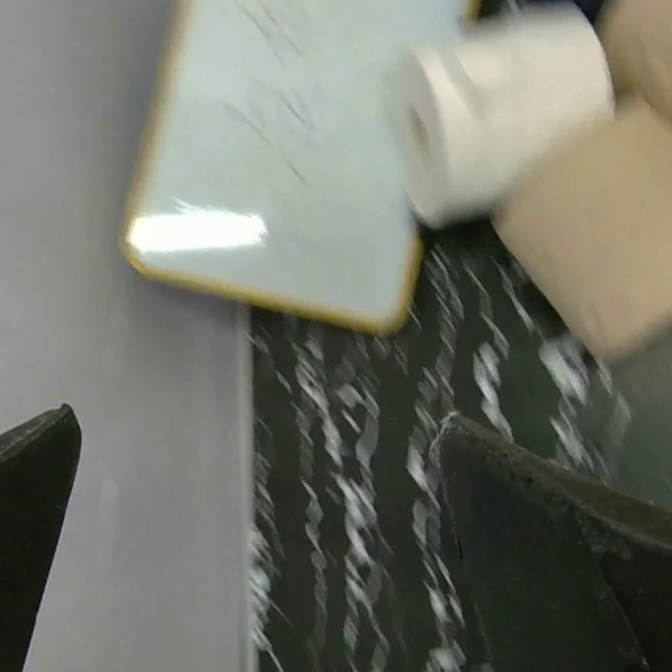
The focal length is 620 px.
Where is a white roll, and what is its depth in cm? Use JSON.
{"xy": [495, 96], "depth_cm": 35.8}
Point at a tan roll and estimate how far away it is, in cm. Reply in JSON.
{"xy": [630, 234], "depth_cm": 32.4}
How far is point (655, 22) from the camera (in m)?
0.342
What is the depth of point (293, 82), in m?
0.450
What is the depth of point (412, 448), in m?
0.476
